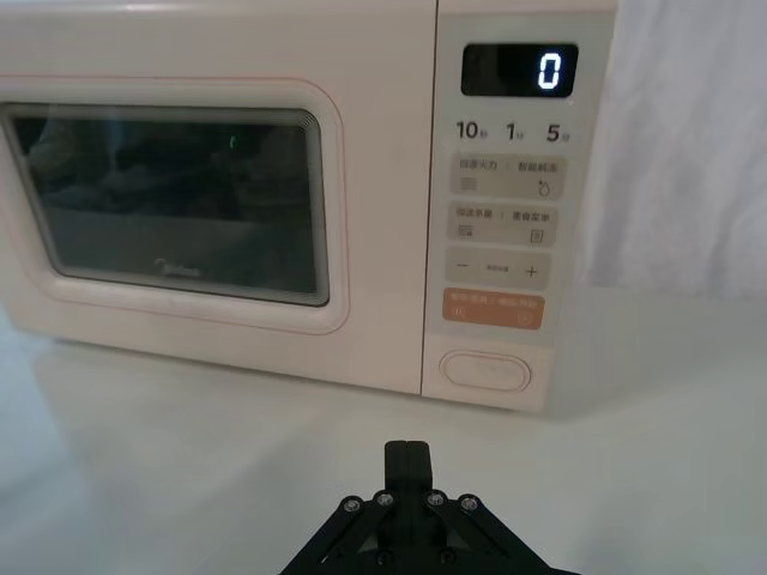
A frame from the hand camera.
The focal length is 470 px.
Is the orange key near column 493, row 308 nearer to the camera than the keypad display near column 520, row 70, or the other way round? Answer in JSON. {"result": "keypad display"}
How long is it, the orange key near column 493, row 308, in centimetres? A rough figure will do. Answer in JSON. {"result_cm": 6}
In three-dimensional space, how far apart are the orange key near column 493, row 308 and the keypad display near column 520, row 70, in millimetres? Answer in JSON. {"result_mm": 128}
